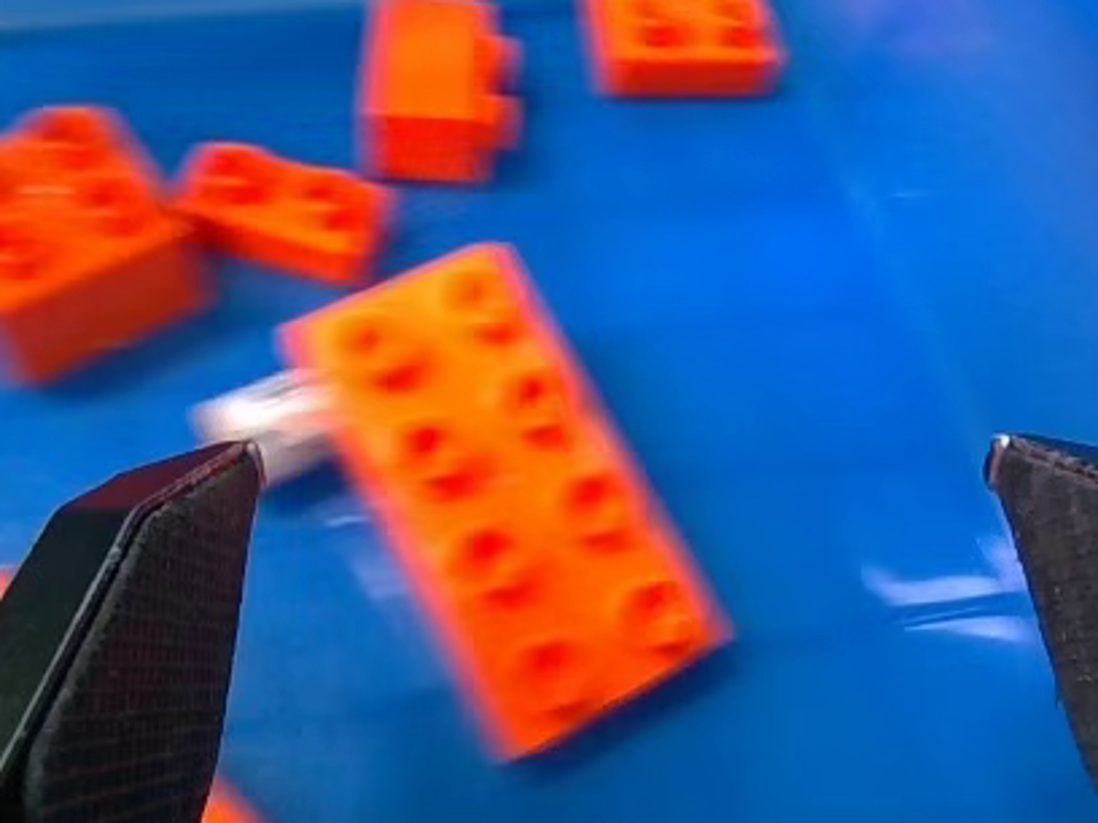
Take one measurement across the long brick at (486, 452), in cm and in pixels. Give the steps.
Actual size ≈ 6.6 cm
Edge pixels: (396, 279), (618, 706)
Size in pixels = √((618 − 396)² + (706 − 279)²) = 481 px
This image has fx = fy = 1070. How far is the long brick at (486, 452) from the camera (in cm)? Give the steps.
Depth = focal length × actual size ÷ size in pixels = 1070 × 6.6 ÷ 481 = 14.7 cm
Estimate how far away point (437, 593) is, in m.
0.135
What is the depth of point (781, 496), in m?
0.158
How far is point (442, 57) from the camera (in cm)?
18.7
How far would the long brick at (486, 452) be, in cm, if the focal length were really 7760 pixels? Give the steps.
Depth = focal length × actual size ÷ size in pixels = 7760 × 6.6 ÷ 481 = 106.5 cm
